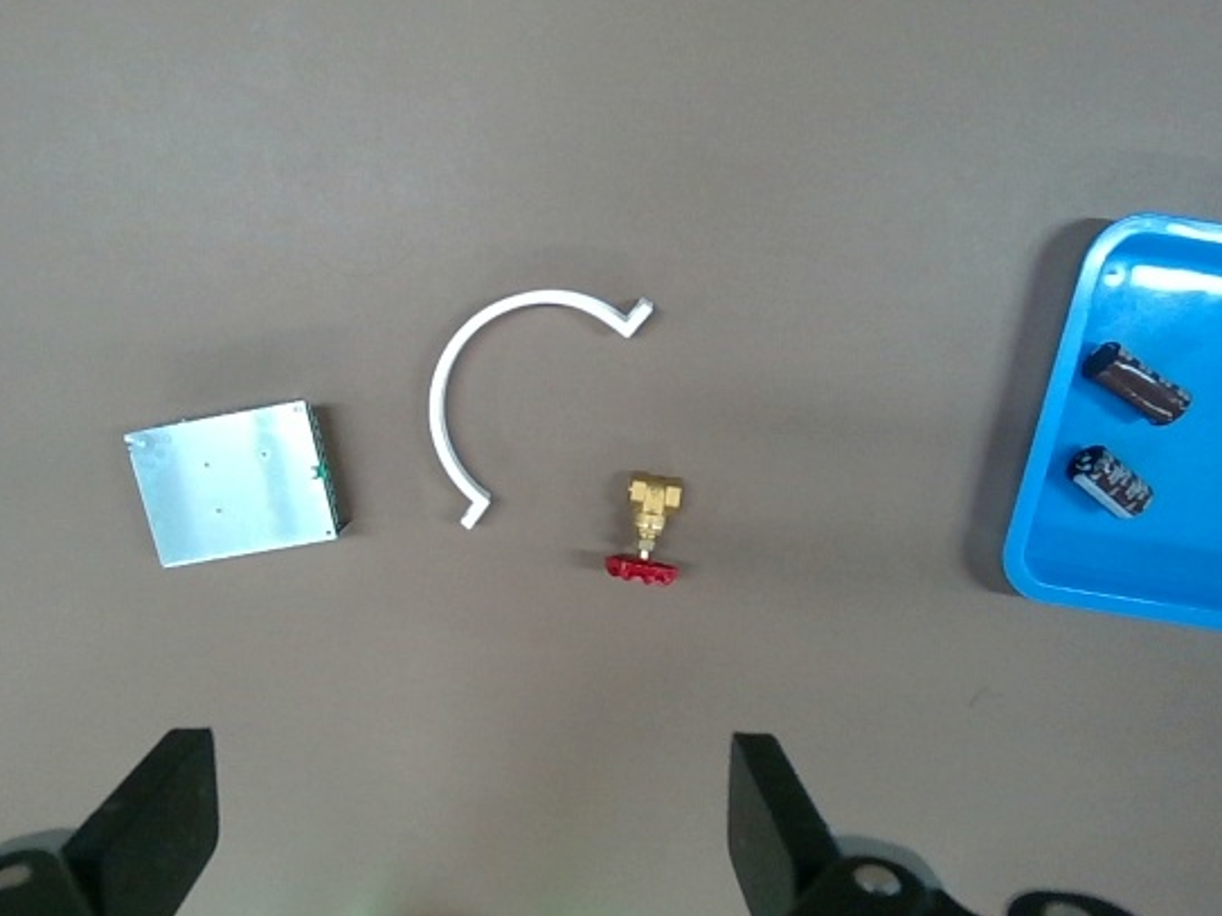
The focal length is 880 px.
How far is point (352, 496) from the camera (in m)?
0.634
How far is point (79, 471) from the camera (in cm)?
63.9
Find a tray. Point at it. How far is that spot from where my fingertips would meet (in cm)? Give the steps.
Where the fingertips would meet: pixel (472, 780), depth ≈ 16.4 cm
Tray: pixel (1151, 419), depth ≈ 57.7 cm
Ahead = object depth - fingertip depth = 57.7 - 16.4 = 41.3 cm
Right of the fingertips ≈ 42.7 cm
Down from the fingertips ≈ -8.3 cm
Total distance = sqrt(ahead^2 + right^2 + down^2) = sqrt(41.3^2 + 42.7^2 + (-8.3)^2) = 60.0 cm
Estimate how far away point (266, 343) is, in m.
0.614
